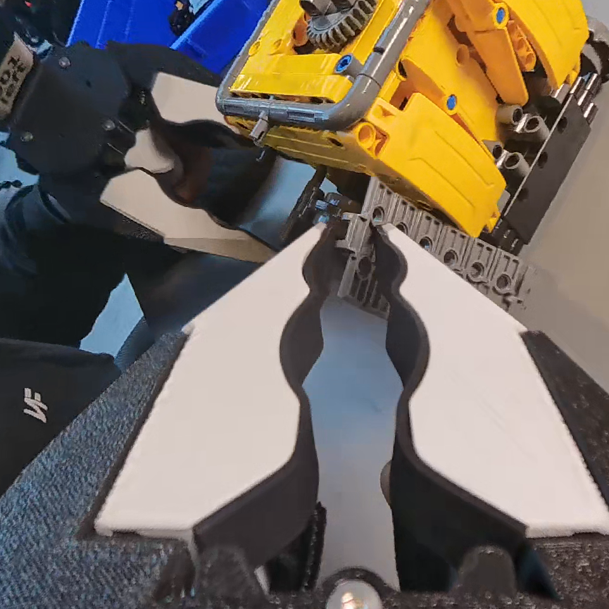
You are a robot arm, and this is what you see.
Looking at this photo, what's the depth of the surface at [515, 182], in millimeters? ~191 mm
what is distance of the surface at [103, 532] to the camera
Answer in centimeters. ~6.7 cm
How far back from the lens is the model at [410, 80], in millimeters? ~158 mm
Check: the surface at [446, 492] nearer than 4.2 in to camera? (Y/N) Y
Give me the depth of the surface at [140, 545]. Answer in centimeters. ~6.5 cm
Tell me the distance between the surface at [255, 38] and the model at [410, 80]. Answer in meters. ~0.077 m
